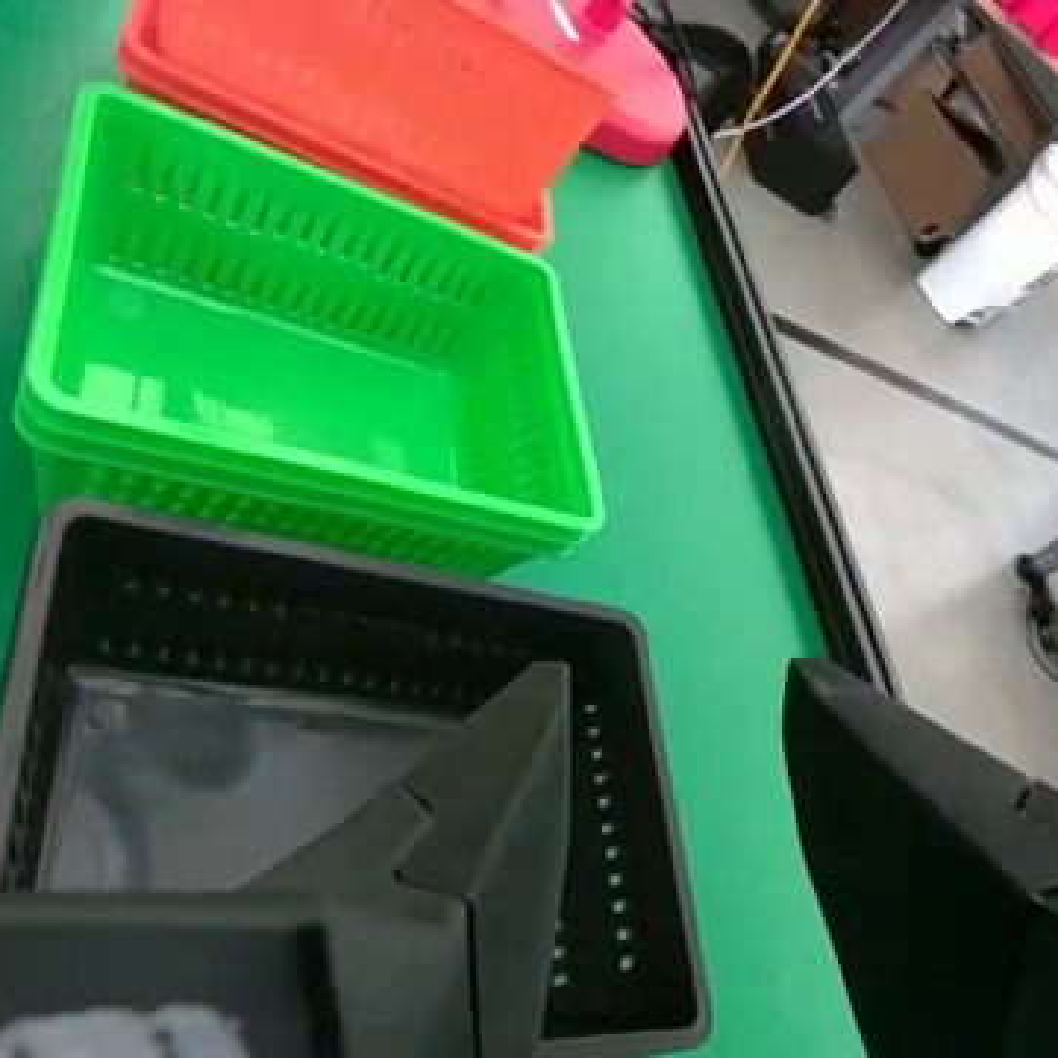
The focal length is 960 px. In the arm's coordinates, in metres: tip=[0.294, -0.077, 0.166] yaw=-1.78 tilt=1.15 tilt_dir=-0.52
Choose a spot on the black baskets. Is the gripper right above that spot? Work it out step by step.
Black baskets: pixel (271, 794)
Where the gripper would land: (213, 1005)
Offset right in the image ~ 0.001 m
Offset up in the image ~ 0.049 m
Image right, in the arm's axes = (cos(yaw), sin(yaw)) = (cos(-1.78), sin(-1.78)) = (-0.208, -0.978)
Image up, in the arm's axes = (-sin(yaw), cos(yaw)) = (0.978, -0.208)
Move = offset right * image right + offset up * image up = 0.001 * (-0.208, -0.978) + 0.049 * (0.978, -0.208) = (0.048, -0.011) m
New position = tip + move = (0.294, -0.077) + (0.048, -0.011) = (0.342, -0.088) m
Distance to move = sqrt(0.048**2 + (-0.011)**2) = 0.049 m
Lined up (within 0.02 m)? 0.049 >= 0.02, so no
